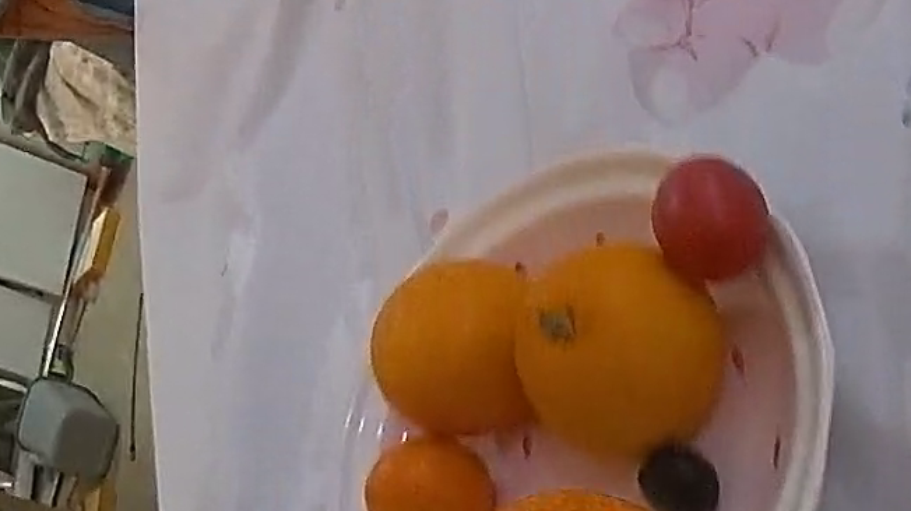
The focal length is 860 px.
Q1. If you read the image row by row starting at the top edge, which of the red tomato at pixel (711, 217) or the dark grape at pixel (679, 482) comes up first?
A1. The red tomato

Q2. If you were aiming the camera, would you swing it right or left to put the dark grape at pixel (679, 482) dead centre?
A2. Right

